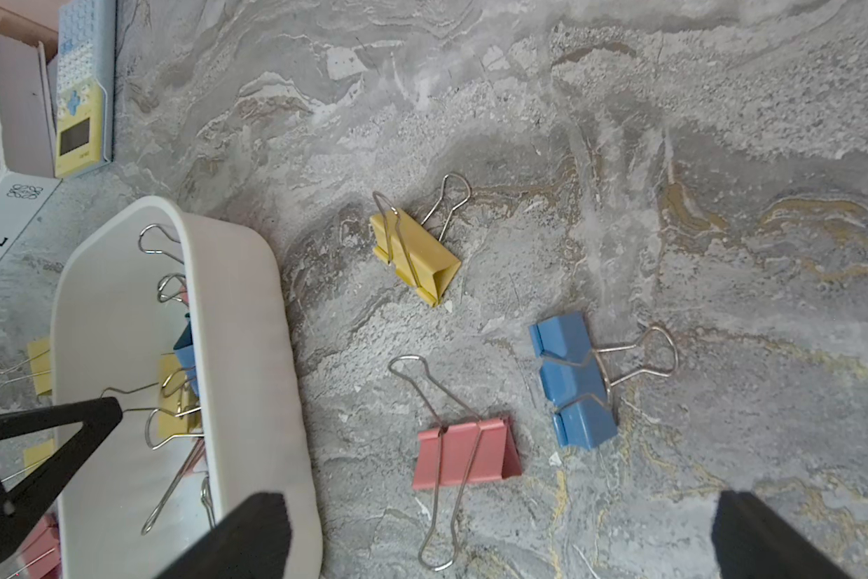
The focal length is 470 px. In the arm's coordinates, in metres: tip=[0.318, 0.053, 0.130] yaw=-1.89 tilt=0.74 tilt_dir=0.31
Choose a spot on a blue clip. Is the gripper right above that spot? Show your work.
Blue clip: at (571, 372)
Spot straight below the gripper: (640, 407)
Gap right in the image ≈ -0.024 m
Gap up in the image ≈ 0.014 m
Image right, in the arm's axes = (cos(yaw), sin(yaw)) = (cos(-1.89), sin(-1.89)) = (-0.314, -0.949)
Image up, in the arm's axes = (-sin(yaw), cos(yaw)) = (0.949, -0.314)
Move = gap right × image right + gap up × image up = -0.024 × (-0.314, -0.949) + 0.014 × (0.949, -0.314) = (0.021, 0.018) m
New position = tip + move = (0.318, 0.053) + (0.021, 0.018) = (0.339, 0.071) m
Distance to move = √(0.021² + 0.018²) = 0.028 m
Lined up (within 0.02 m)? 0.028 ≥ 0.02, so no
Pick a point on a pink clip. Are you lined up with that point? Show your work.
Pink clip: at (497, 462)
Spot straight below the gripper: (640, 407)
Gap right in the image ≈ -0.062 m
Gap up in the image ≈ -0.027 m
Image right, in the arm's axes = (cos(yaw), sin(yaw)) = (cos(-1.89), sin(-1.89)) = (-0.314, -0.949)
Image up, in the arm's axes = (-sin(yaw), cos(yaw)) = (0.949, -0.314)
Move = gap right × image right + gap up × image up = -0.062 × (-0.314, -0.949) + (-0.027) × (0.949, -0.314) = (-0.006, 0.067) m
New position = tip + move = (0.318, 0.053) + (-0.006, 0.067) = (0.312, 0.120) m
Distance to move = √((-0.006)² + 0.067²) = 0.067 m
Lined up (within 0.02 m)? 0.067 ≥ 0.02, so no
